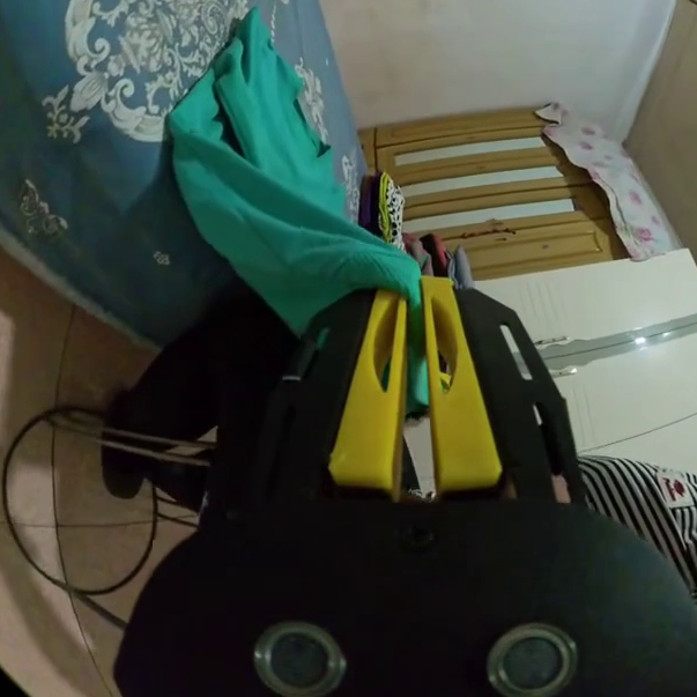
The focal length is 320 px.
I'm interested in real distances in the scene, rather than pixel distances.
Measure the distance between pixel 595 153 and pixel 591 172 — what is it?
387 mm

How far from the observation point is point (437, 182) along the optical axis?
2683 millimetres

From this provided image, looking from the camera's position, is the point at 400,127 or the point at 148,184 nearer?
the point at 148,184

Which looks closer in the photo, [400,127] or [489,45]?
[489,45]

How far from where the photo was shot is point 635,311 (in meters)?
1.724

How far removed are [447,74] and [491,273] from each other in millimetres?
2162

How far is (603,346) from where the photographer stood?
1.775 meters

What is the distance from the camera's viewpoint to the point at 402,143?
2.922 m

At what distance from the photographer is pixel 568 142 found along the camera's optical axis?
222.8 cm

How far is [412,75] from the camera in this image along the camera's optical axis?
243.7 cm

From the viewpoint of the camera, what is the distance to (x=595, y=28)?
55.15 inches

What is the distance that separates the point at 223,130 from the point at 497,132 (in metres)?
3.360

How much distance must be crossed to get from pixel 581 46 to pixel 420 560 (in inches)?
157.16

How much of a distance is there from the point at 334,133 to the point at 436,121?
2649mm

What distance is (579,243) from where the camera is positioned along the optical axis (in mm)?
2079

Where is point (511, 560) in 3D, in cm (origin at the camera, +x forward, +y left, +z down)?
(4.6, -2.5, 3.8)

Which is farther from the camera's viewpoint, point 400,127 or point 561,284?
point 400,127

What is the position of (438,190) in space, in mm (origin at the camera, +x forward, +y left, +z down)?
(2652, -799, -1450)

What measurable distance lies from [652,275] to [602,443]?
1.376m

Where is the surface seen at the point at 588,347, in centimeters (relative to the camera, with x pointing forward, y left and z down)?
(181.5, -162.0, 5.1)

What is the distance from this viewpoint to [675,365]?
1.521 metres
